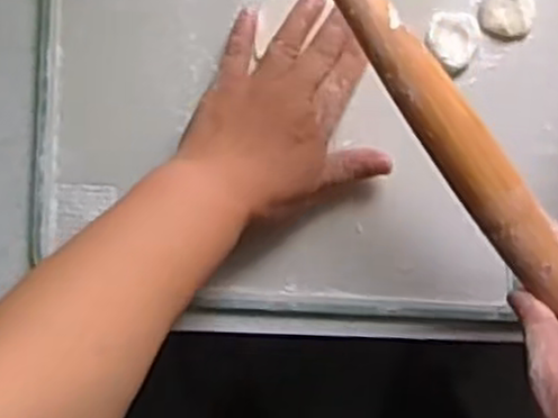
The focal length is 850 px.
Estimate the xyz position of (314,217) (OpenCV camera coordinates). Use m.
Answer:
(0.023, 0.006, 0.554)

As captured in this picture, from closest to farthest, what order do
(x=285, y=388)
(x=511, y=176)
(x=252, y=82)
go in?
(x=511, y=176) → (x=252, y=82) → (x=285, y=388)

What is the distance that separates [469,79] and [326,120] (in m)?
0.099

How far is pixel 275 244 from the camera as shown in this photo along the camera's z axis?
55.4 cm

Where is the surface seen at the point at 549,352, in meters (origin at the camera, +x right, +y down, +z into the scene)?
(0.144, 0.076, 0.440)

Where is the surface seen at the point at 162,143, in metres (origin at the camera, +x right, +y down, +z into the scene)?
(-0.075, -0.043, 0.565)

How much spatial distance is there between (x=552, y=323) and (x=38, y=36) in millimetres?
368

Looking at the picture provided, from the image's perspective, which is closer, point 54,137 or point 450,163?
point 450,163

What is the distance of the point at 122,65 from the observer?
56.4cm

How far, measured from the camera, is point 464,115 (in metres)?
0.438

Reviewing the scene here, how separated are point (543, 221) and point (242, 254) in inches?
7.79

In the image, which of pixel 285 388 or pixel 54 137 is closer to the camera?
pixel 54 137

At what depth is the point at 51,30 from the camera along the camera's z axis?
566mm

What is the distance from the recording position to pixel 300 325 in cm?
56.1

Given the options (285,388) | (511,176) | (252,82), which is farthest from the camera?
(285,388)

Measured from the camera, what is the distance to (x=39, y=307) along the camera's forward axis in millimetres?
382

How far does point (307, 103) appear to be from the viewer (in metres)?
0.523

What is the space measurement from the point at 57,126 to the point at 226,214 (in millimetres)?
165

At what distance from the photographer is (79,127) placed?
22.32 inches

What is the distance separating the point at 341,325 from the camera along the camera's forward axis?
56.0 centimetres

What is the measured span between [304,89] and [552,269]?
0.187 m

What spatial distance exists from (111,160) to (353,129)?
0.160 metres

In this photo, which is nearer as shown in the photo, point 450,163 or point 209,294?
point 450,163
